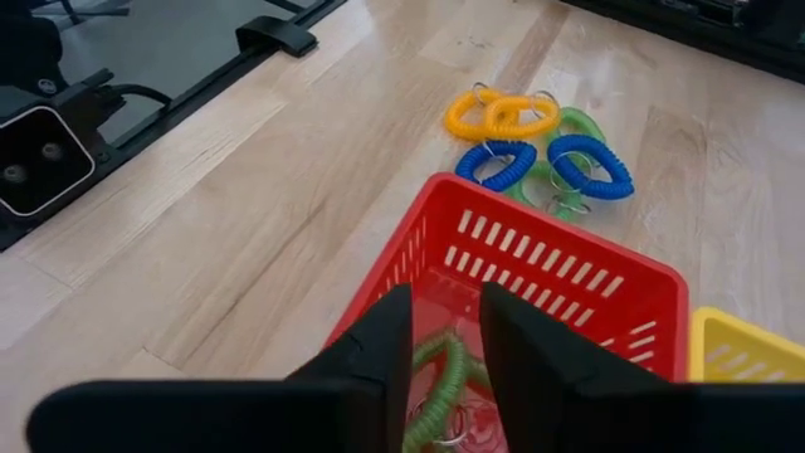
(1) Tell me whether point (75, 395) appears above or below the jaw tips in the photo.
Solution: below
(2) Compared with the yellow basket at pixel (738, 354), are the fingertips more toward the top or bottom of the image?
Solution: top
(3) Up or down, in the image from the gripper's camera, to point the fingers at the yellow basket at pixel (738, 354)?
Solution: down
